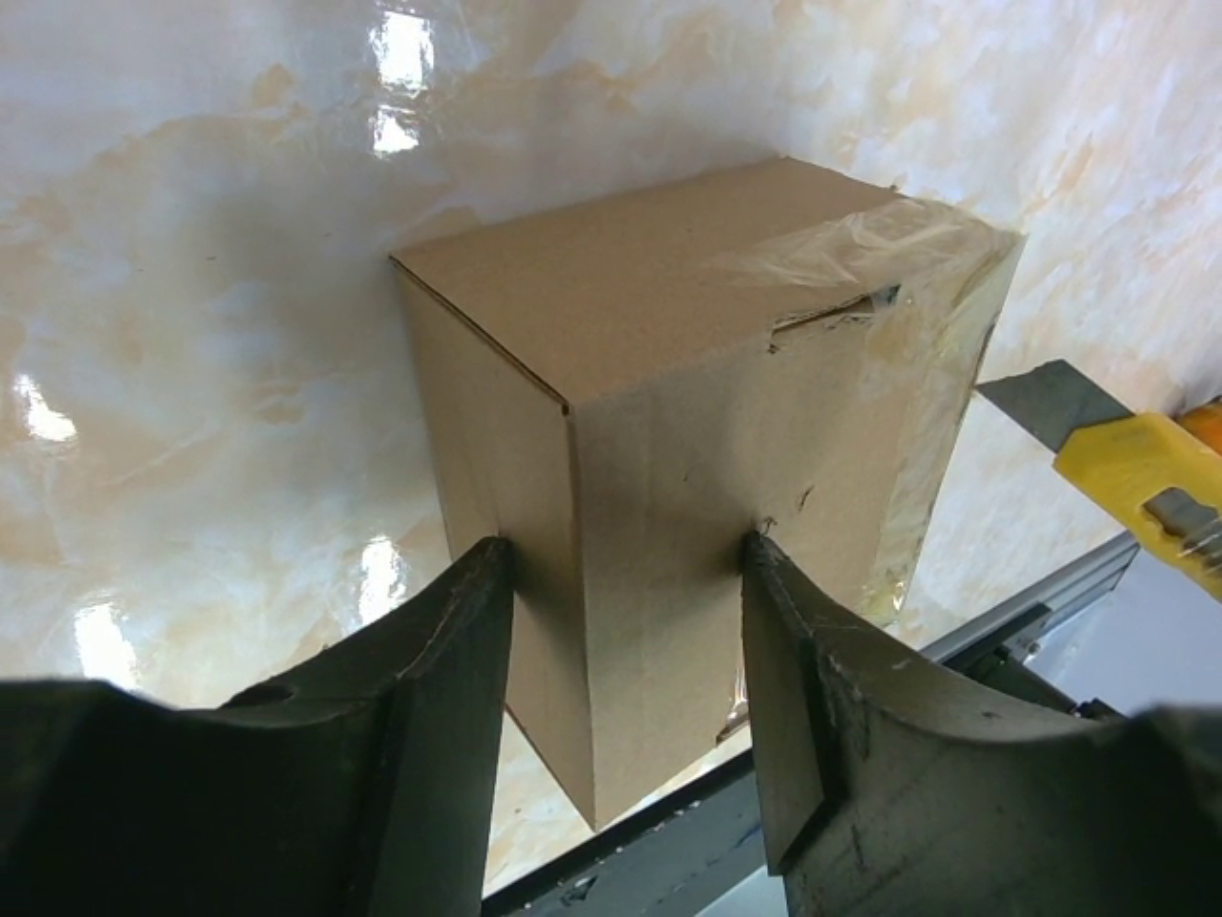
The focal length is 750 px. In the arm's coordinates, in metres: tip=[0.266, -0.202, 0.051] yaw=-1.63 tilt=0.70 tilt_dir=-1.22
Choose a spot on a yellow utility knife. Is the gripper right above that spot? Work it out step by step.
Yellow utility knife: at (1148, 472)
Going straight down, the gripper lands at: (625, 555)
Offset right in the picture ≈ 0.082 m
Offset up in the picture ≈ 0.017 m
Picture right, in the arm's axes = (cos(yaw), sin(yaw)) = (cos(-1.63), sin(-1.63)) = (-0.059, -0.998)
Picture up, in the arm's axes = (-sin(yaw), cos(yaw)) = (0.998, -0.059)
Move = offset right × picture right + offset up × picture up = 0.082 × (-0.059, -0.998) + 0.017 × (0.998, -0.059) = (0.012, -0.083) m
Goal = tip + move = (0.266, -0.202) + (0.012, -0.083) = (0.278, -0.285) m
Distance to move = √(0.012² + (-0.083)²) = 0.084 m
Lined up (within 0.02 m)? 0.084 ≥ 0.02, so no
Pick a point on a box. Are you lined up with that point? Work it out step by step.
Box: at (663, 371)
Going straight down, the gripper lands at: (625, 555)
Offset right in the picture ≈ -0.008 m (measured in the arm's xy plane; from this camera angle, the point appears right of the landing spot)
Offset up in the picture ≈ 0.053 m
Picture right, in the arm's axes = (cos(yaw), sin(yaw)) = (cos(-1.63), sin(-1.63)) = (-0.059, -0.998)
Picture up, in the arm's axes = (-sin(yaw), cos(yaw)) = (0.998, -0.059)
Move = offset right × picture right + offset up × picture up = -0.008 × (-0.059, -0.998) + 0.053 × (0.998, -0.059) = (0.053, 0.005) m
Goal = tip + move = (0.266, -0.202) + (0.053, 0.005) = (0.319, -0.197) m
Distance to move = √(0.053² + 0.005²) = 0.053 m
Lined up (within 0.02 m)? 0.053 ≥ 0.02, so no
